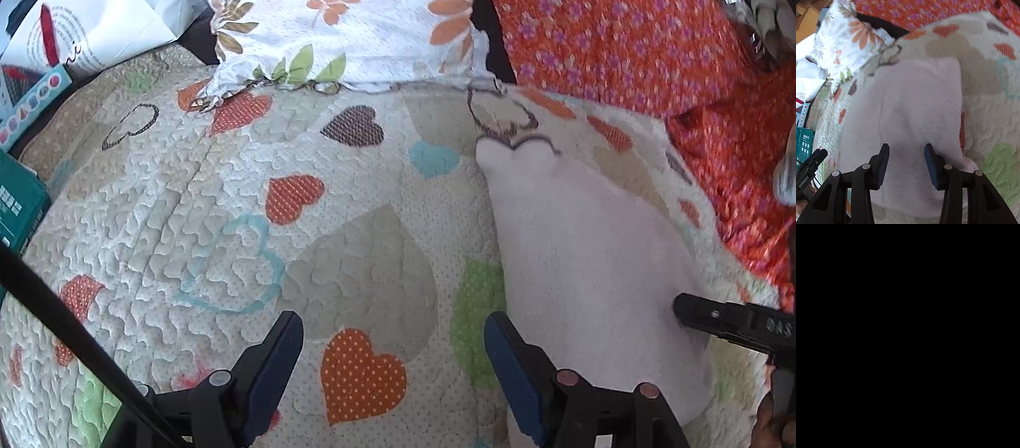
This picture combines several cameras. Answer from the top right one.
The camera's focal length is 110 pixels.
Seen from the camera, the spot at 979,146 lies at a depth of 11.1 cm.
The camera sees the spot at 941,68 at a depth of 17.0 cm.
The estimated depth of the spot at 857,82 from the camera is 37.3 cm.
Looking through the camera, the spot at 877,164 is about 7.9 cm away.
Comparing the spot at 983,79 with the spot at 942,165, the nearer to the camera is the spot at 942,165.
Seen from the camera, the spot at 838,129 lies at a depth of 32.9 cm.
The 3D distance between the spot at 857,82 and the spot at 877,164 comes to 37.7 cm.
Measured in 3D, the distance from the spot at 838,129 to the spot at 942,165 is 38.3 cm.
